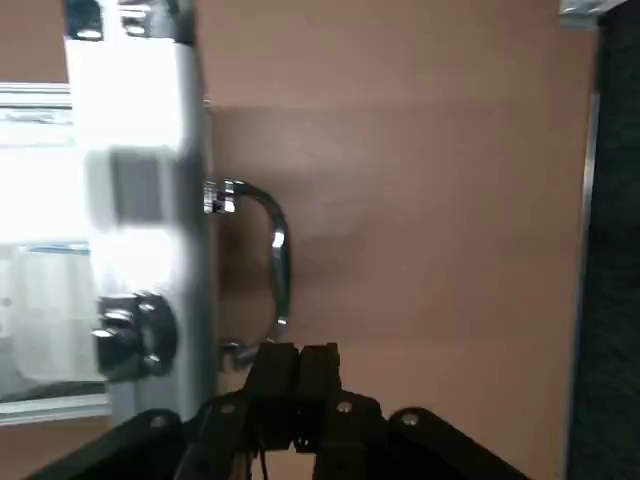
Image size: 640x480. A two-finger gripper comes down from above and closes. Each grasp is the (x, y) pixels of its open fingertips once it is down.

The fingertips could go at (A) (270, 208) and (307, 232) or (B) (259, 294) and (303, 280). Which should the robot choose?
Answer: B

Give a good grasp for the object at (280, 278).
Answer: [[264, 282], [295, 277]]

